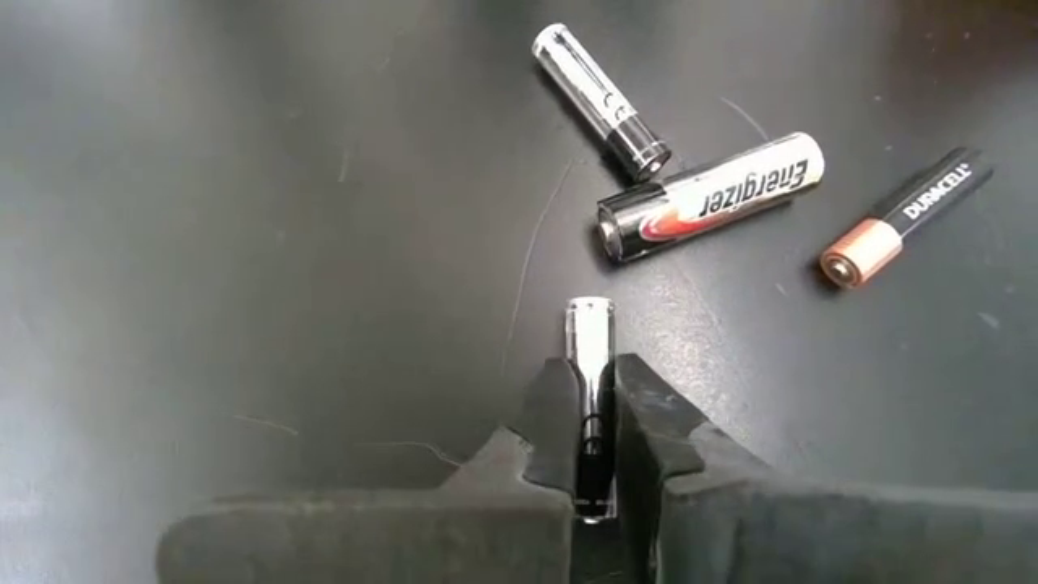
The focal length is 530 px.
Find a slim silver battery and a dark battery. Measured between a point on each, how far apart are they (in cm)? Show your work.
Slim silver battery: at (639, 148), depth ~ 11.2 cm
Dark battery: at (672, 210), depth ~ 10.4 cm
Gap in the image plane ~ 1.5 cm
Depth gap = 11.2 - 10.4 = 0.8 cm
Straight-line distance = sqrt(gap in the image plane**2 + depth gap**2) = sqrt(1.5**2 + 0.8**2) = 1.7 cm
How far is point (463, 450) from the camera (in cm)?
10.3
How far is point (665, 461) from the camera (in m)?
0.065
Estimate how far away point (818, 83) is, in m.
0.125
